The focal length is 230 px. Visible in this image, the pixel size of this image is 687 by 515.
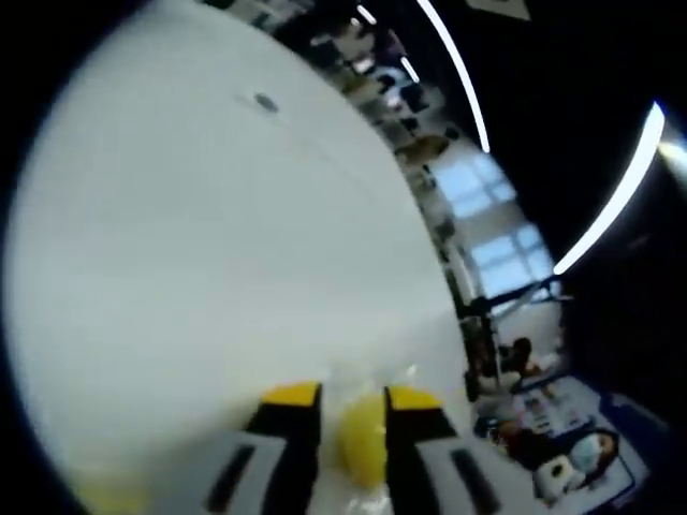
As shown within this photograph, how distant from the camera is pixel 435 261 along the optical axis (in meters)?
0.675

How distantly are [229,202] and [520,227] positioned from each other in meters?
4.655

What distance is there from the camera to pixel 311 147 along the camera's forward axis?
25.5cm

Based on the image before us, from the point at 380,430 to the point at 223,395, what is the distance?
10.2 cm

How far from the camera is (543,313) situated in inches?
114.35

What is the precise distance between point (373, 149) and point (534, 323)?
13.487 feet

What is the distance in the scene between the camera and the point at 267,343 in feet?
0.390

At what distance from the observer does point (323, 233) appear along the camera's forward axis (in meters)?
0.209

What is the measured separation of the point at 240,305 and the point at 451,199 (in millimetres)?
4776

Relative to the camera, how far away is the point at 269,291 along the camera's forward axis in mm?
134

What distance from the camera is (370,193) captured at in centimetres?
38.2

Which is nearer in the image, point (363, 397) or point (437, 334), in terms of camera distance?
point (363, 397)

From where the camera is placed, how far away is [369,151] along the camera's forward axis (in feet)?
1.750

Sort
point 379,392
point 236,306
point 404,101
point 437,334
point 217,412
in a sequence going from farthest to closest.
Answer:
1. point 404,101
2. point 437,334
3. point 379,392
4. point 236,306
5. point 217,412

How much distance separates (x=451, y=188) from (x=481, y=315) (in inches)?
167.47

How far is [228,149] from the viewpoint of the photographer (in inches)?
5.34

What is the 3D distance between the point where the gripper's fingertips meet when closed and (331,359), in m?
0.035

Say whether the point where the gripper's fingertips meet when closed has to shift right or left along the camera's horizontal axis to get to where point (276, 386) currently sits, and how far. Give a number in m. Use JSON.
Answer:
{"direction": "left", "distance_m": 0.041}

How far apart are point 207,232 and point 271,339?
73 millimetres

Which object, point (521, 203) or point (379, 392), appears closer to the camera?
point (379, 392)

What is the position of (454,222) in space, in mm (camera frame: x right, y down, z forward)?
(1967, -1089, 3983)

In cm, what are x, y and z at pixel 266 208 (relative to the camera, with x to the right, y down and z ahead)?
(-6.5, -5.3, 15.6)

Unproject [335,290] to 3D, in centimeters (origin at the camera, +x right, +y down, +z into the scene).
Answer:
(-1.5, 1.0, 19.2)

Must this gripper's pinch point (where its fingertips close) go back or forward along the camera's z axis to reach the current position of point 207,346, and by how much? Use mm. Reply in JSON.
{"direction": "back", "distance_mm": 36}

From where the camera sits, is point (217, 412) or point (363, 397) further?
point (363, 397)

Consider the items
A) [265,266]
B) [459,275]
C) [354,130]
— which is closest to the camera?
[265,266]

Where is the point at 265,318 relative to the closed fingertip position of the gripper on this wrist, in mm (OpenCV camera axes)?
(-49, -27, 0)
